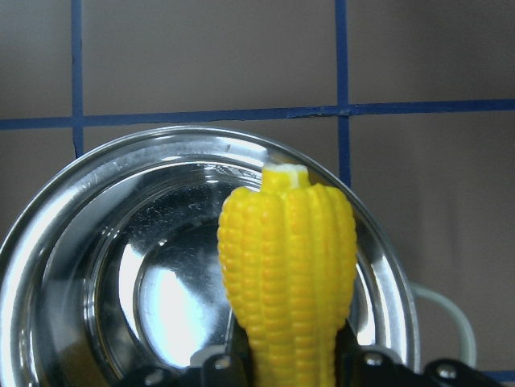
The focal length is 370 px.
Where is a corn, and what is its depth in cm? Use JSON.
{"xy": [286, 235], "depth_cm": 11.9}
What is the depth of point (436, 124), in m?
0.328
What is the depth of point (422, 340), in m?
0.324
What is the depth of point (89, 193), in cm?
22.0
